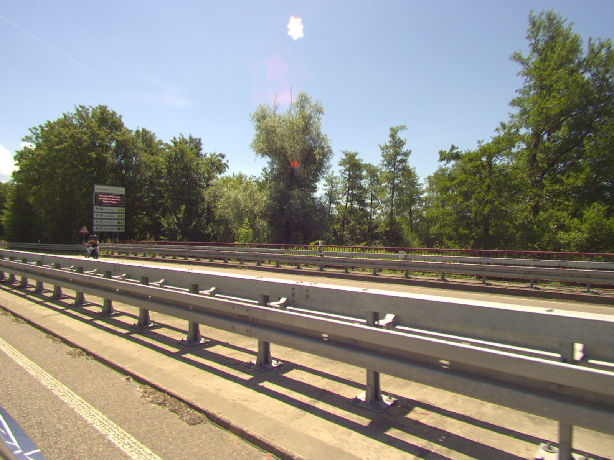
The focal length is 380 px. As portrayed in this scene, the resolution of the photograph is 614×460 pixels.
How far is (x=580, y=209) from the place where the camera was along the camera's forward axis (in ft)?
74.0

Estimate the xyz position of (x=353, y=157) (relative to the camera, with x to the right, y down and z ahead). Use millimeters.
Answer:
(4764, -7201, 38953)

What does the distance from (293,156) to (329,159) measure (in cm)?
579

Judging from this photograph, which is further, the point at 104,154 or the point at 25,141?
the point at 25,141

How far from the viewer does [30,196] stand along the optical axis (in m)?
52.0

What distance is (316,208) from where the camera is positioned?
32.8 m

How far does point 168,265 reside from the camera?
75.4 feet

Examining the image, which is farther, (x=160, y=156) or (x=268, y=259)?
(x=160, y=156)

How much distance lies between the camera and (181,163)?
3841 centimetres

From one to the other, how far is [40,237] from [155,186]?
75.5ft

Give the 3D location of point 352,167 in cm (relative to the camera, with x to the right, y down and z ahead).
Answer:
(463, -623, 3935)

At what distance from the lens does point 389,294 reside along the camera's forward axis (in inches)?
443

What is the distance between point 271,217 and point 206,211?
9.25 m

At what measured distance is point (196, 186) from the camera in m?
38.9

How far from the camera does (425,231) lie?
46.5 m

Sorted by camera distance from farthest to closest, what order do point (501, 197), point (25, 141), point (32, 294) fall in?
1. point (25, 141)
2. point (501, 197)
3. point (32, 294)

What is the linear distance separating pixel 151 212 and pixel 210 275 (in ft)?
94.8

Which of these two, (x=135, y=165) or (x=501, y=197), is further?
(x=135, y=165)

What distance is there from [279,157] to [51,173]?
30063mm

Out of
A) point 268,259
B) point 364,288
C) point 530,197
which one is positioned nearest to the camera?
point 364,288

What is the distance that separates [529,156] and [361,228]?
1885 cm

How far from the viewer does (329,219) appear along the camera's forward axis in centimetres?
3466

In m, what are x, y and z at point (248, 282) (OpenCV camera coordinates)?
(-2.14, 1.86, 13.87)
